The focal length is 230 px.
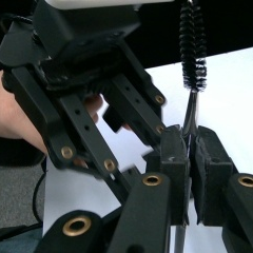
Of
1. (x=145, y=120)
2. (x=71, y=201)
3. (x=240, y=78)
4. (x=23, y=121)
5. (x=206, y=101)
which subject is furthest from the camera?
(x=240, y=78)

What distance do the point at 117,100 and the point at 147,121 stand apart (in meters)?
0.026

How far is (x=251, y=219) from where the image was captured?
4.9 cm

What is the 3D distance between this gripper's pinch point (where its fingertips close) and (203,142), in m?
0.027

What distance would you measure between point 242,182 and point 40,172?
1.244m

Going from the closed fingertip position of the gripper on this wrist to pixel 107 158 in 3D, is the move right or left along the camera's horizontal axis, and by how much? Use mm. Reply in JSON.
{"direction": "left", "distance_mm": 37}

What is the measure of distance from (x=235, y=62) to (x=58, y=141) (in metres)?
0.439

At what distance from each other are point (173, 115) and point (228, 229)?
303 mm

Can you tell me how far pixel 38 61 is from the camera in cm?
13.2

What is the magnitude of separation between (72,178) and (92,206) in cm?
5.1

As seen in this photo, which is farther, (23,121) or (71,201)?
(71,201)

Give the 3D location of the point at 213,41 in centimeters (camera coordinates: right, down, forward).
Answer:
(34.8, -34.2, 87.6)

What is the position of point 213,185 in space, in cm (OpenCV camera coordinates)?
(2.8, 1.9, 7.0)

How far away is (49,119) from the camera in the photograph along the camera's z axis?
125 millimetres

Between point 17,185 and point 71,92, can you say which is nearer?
point 71,92

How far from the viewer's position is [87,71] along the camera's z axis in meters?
0.142

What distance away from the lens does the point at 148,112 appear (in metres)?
0.150

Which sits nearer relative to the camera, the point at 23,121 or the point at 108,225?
the point at 108,225

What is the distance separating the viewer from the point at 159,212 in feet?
0.178

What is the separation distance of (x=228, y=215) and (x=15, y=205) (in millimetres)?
1196

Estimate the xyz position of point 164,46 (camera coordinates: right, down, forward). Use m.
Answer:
(0.121, -0.256, 0.725)

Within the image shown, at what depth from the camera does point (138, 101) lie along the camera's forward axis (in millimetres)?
152

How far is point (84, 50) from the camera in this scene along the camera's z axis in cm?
13.2

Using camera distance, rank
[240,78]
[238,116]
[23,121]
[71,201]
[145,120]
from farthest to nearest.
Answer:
[240,78], [238,116], [71,201], [23,121], [145,120]

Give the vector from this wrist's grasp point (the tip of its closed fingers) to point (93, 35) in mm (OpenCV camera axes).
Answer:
(-42, -51, 5)

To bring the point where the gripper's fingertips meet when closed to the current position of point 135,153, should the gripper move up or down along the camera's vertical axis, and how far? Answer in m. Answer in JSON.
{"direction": "down", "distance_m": 0.031}

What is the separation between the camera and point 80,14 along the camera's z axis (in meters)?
0.110
